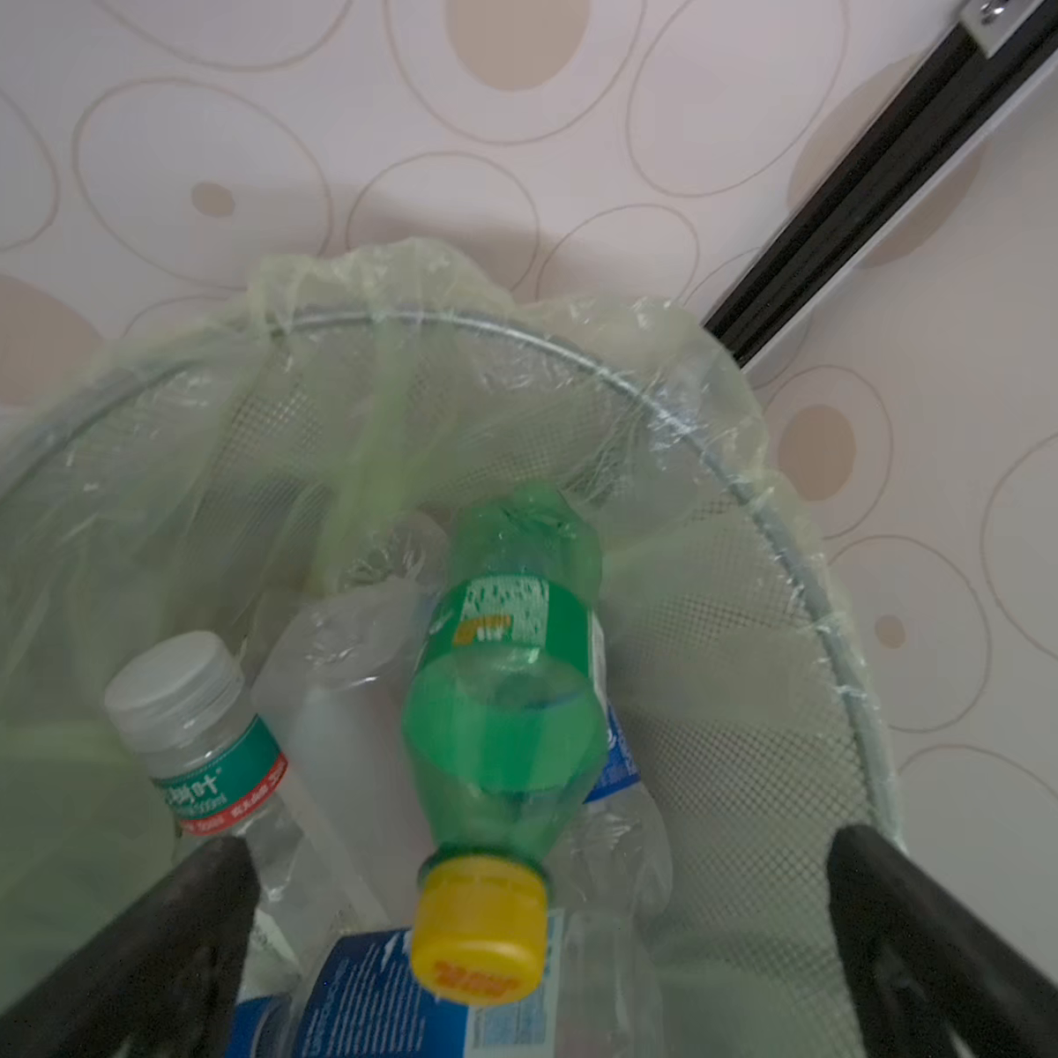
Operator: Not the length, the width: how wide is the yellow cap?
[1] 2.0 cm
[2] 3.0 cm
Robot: 2
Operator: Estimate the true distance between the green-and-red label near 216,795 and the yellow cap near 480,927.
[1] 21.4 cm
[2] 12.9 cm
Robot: 2
